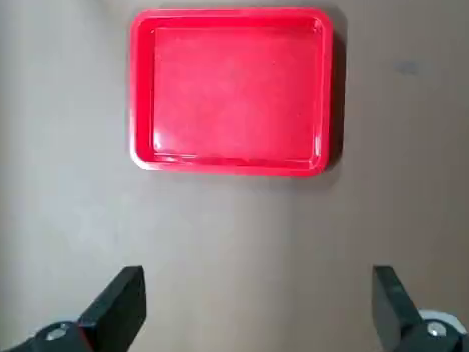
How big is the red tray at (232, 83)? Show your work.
Real size ≈ 33.0 cm
Edge pixels: (130, 92), (330, 92)
Apparent size = 330 - 130 = 200 px
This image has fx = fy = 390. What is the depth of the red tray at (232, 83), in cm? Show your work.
Depth = focal length × real size / apparent size = 390 × 33.0 / 200 = 64.3 cm
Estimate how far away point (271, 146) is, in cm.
64.2
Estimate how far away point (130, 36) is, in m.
0.636
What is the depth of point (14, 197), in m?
0.711
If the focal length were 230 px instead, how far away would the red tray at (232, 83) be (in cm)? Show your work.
Depth = focal length × real size / apparent size = 230 × 33.0 / 200 = 38.0 cm
